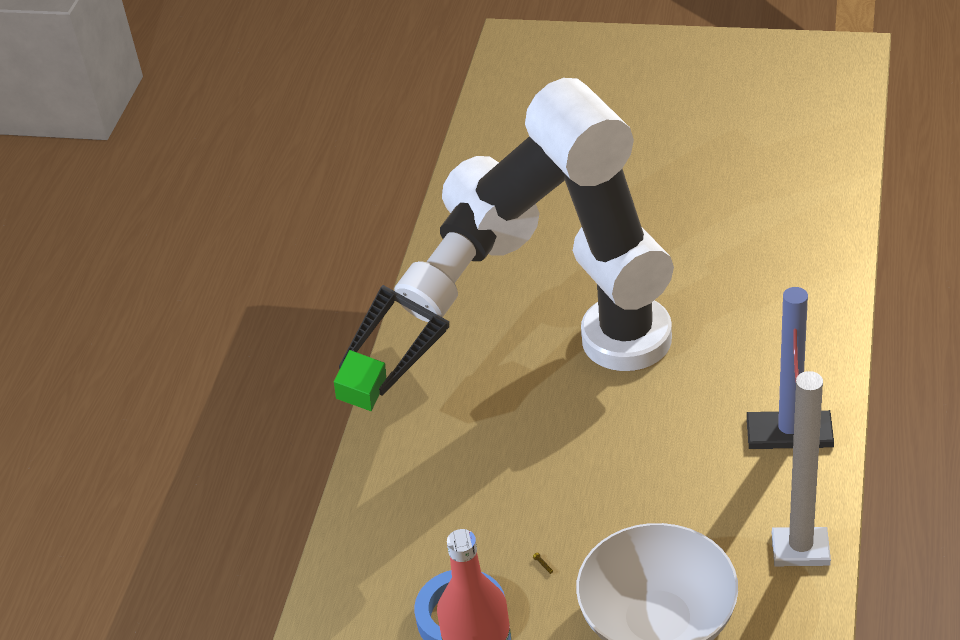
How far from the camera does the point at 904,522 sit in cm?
292.8

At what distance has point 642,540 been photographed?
83.20 inches

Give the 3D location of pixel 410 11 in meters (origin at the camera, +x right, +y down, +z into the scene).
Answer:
(-0.166, -0.737, 4.171)

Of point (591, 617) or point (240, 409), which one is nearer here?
point (591, 617)

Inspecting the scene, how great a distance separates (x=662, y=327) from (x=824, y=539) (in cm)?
40.4

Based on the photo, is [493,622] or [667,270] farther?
[667,270]

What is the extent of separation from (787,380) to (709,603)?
0.31 m

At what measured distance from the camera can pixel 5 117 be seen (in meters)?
3.92

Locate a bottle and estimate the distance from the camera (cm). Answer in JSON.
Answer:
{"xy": [470, 596], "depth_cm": 184.3}

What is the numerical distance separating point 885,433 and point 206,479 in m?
1.21

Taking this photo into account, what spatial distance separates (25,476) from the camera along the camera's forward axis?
10.476ft

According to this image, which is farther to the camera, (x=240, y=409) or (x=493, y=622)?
(x=240, y=409)

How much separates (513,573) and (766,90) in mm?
1032

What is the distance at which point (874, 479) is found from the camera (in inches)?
118.15

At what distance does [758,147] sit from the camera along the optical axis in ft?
8.86

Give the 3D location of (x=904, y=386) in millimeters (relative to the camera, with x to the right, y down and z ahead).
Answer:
(766, 120, 3150)

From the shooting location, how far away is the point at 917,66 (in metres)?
3.83

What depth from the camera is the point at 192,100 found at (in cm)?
399.2
